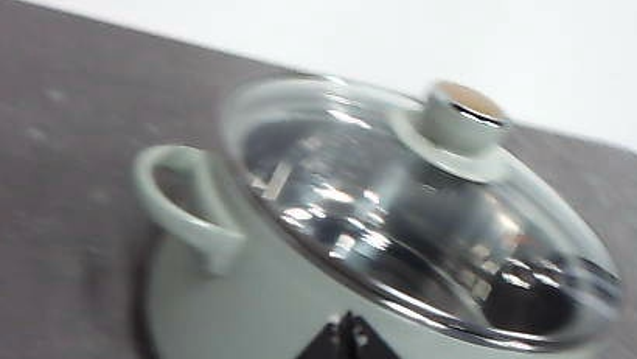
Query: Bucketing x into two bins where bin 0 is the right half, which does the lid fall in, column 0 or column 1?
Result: column 0
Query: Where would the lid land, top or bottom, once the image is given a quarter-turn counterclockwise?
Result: top
